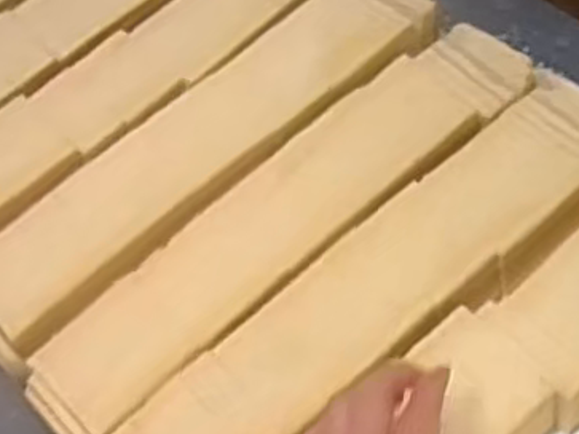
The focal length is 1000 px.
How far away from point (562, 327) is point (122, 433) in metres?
0.259

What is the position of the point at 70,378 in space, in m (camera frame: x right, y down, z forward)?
(-0.130, 0.097, 0.605)

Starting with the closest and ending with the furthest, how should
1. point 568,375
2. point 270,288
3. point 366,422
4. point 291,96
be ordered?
point 366,422, point 568,375, point 270,288, point 291,96

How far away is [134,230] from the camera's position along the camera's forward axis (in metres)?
0.658

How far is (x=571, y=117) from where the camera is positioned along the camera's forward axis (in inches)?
25.23

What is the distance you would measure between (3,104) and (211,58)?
0.507ft

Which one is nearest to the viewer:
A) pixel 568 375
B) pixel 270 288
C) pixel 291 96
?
pixel 568 375

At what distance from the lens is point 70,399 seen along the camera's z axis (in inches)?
23.41

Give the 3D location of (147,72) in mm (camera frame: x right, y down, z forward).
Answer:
(-102, -104, 731)

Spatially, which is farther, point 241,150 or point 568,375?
point 241,150

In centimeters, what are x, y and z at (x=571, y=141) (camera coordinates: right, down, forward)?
(17.9, -4.8, 63.2)

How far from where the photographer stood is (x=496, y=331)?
572 millimetres

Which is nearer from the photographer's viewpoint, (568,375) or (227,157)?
(568,375)

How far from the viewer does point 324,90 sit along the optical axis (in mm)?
689

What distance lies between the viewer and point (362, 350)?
577 mm

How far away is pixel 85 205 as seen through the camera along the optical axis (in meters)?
0.677

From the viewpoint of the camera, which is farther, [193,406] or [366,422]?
[193,406]

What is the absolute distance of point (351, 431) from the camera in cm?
46.9

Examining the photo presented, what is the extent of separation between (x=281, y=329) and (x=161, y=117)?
19.0cm

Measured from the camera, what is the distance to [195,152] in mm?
680

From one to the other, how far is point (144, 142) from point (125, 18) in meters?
0.122

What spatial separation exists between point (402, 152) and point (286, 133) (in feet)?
0.270

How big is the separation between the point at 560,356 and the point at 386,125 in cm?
19.3
